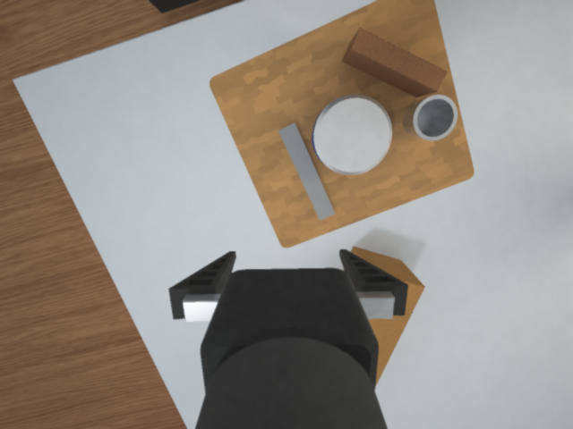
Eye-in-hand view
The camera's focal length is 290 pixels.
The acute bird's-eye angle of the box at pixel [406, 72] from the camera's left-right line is 23°.
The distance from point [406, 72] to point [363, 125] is 6 centimetres.
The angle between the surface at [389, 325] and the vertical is 90°.
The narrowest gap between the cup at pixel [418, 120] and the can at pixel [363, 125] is 2 centimetres.
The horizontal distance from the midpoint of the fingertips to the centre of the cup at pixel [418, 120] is 18 centimetres.
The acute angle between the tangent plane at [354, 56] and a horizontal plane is 90°.
